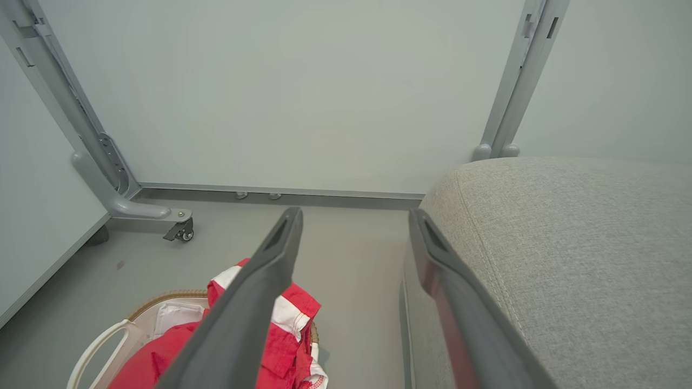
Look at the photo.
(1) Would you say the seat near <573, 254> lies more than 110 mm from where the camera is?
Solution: yes
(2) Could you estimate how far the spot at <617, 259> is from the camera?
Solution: 216 mm
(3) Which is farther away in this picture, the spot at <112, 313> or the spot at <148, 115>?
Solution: the spot at <148, 115>
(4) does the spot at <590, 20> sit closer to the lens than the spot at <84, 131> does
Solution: yes
